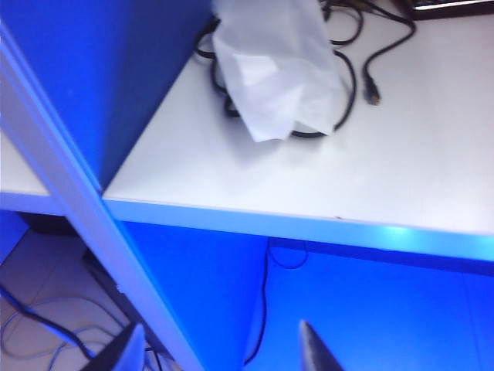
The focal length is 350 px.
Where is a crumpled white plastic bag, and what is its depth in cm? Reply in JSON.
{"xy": [273, 66], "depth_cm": 31.0}
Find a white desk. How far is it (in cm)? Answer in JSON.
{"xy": [402, 155], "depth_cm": 25.8}
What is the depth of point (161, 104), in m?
0.335
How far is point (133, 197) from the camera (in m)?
0.255
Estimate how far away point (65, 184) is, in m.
0.238
